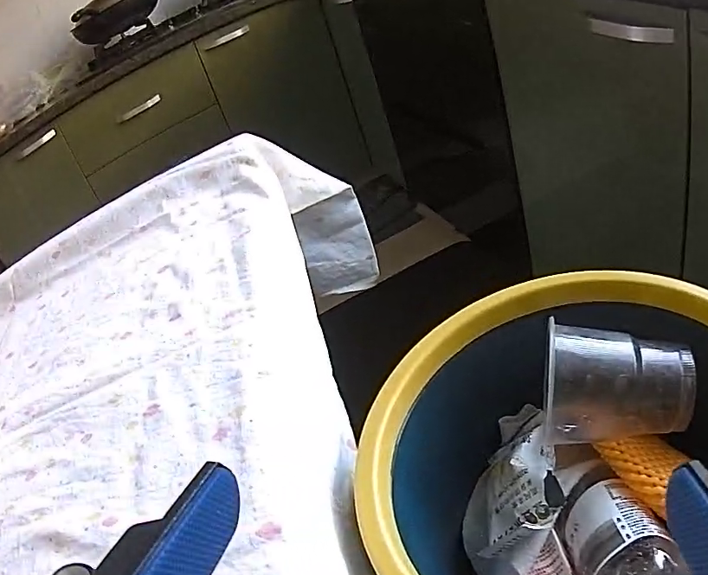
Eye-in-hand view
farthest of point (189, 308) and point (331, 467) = Point (189, 308).
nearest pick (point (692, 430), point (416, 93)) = Point (692, 430).
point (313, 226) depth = 55.9 centimeters.
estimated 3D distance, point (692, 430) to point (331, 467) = 21.7 centimeters.
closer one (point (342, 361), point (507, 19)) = Point (507, 19).
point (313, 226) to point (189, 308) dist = 25.3 centimeters.
